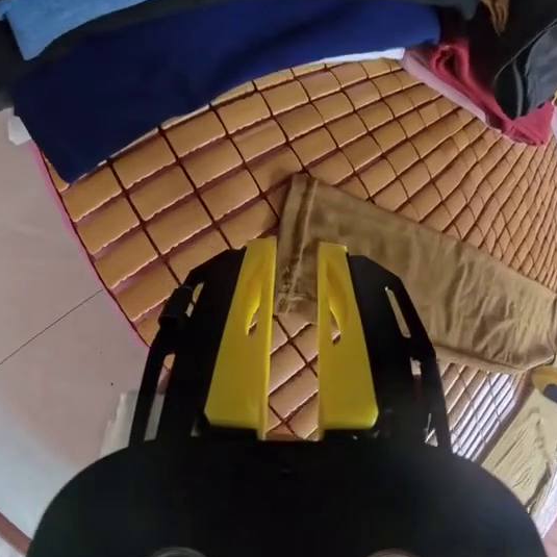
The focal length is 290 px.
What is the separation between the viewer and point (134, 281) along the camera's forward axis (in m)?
0.18

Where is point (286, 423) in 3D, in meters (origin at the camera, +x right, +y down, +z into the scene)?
(0.005, 0.116, 0.221)

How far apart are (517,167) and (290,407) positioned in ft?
1.63

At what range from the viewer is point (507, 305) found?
1.063 feet

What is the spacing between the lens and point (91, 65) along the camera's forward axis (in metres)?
0.11

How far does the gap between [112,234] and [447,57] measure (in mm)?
331

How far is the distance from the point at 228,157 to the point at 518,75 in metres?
0.26

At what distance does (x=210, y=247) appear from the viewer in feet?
0.65

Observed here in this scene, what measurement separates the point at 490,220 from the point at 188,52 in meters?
0.39

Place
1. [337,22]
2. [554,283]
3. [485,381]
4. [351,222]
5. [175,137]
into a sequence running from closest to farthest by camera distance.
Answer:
1. [337,22]
2. [175,137]
3. [351,222]
4. [485,381]
5. [554,283]

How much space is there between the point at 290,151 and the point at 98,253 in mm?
162

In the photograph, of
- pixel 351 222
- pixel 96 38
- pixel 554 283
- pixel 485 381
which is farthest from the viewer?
pixel 554 283

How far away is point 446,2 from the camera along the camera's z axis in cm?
10.5

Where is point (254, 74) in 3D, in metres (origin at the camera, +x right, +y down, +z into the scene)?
(-0.018, -0.131, 0.160)

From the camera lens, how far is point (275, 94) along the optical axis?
8.31 inches

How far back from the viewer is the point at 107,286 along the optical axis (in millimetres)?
179

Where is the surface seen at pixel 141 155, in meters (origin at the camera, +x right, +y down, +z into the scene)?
(-0.097, -0.082, 0.179)

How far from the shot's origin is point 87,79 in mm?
118

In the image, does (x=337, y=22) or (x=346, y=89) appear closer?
(x=337, y=22)

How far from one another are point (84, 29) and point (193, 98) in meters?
0.09

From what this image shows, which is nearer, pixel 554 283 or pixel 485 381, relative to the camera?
pixel 485 381

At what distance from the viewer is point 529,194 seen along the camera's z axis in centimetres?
37.0
